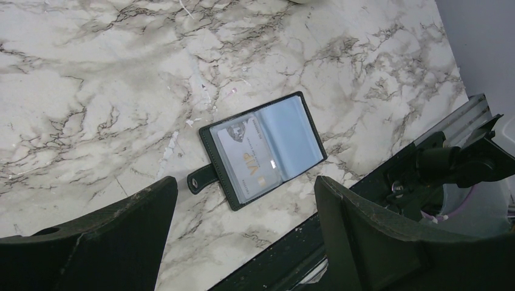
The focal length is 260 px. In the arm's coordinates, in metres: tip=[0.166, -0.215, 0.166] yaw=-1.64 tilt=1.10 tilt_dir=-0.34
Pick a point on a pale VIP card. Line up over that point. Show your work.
Pale VIP card: at (242, 137)
Where the gripper would land: (188, 186)
Offset right in the picture ≈ 0.060 m
Offset up in the picture ≈ 0.056 m
Picture right, in the arm's axes = (cos(yaw), sin(yaw)) = (cos(-1.64), sin(-1.64)) = (-0.069, -0.998)
Picture up, in the arm's axes = (-sin(yaw), cos(yaw)) = (0.998, -0.069)
Move = offset right × picture right + offset up × picture up = 0.060 × (-0.069, -0.998) + 0.056 × (0.998, -0.069) = (0.052, -0.064) m
Goal = tip + move = (0.166, -0.215) + (0.052, -0.064) = (0.218, -0.279) m
Distance to move = √(0.052² + (-0.064)²) = 0.082 m
Already lined up (within 0.02 m)? 0.082 ≥ 0.02, so no
